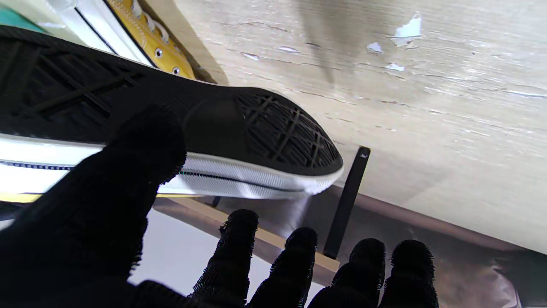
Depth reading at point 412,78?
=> Around 17.9 centimetres.
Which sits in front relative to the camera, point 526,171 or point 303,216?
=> I'd say point 526,171.
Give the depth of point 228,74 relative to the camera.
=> 28.3 centimetres or so.
